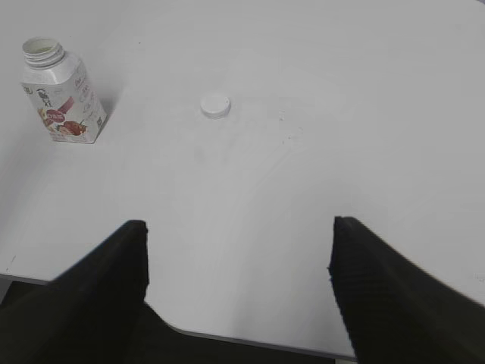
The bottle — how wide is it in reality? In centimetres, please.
6.8cm.
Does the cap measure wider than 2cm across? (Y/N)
Y.
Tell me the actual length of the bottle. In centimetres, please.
13.0cm.
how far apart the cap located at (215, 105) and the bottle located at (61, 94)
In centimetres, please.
18.1cm.
